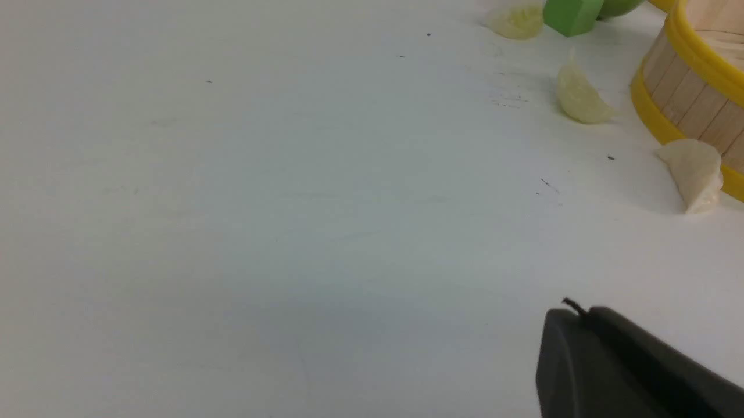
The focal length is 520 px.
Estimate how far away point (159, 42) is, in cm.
35.5
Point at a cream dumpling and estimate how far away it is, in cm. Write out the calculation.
Location: (694, 173)
Edge pixels: (680, 139), (713, 206)
Apparent span = sqrt((713 - 680)^2 + (206 - 139)^2) = 75 px
Real span ≈ 4.9 cm
Depth = focal length * real span / apparent span = 520 * 4.9 / 75 = 34.0 cm
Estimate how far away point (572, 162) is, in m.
0.332
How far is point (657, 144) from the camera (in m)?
0.363
